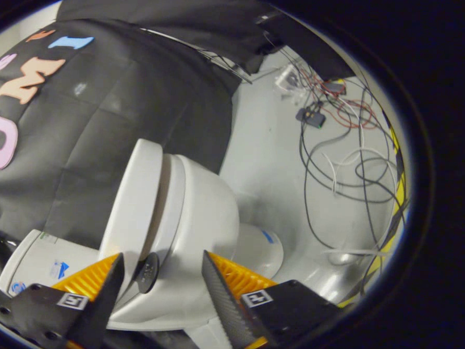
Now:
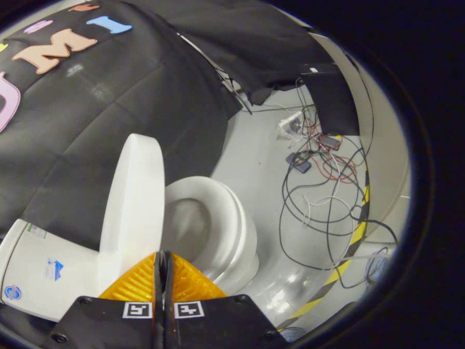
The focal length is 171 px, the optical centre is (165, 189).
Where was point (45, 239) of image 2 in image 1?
[55, 244]
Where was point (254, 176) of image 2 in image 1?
[267, 146]
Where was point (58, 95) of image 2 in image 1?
[47, 118]
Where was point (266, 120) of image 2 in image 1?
[266, 84]
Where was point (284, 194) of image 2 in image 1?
[304, 159]
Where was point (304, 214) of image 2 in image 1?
[332, 179]
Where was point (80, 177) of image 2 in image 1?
[86, 184]
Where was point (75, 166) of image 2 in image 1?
[80, 175]
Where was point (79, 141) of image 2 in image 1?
[77, 152]
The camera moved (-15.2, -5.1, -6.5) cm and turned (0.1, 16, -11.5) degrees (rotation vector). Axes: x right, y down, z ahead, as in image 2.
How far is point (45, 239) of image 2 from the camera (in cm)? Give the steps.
In image 1: (55, 244)
Lens distortion: too large to triangulate
Depth ≈ 36.8 cm
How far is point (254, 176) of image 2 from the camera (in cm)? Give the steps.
In image 1: (267, 146)
Lens distortion: too large to triangulate
Depth ≈ 70.0 cm
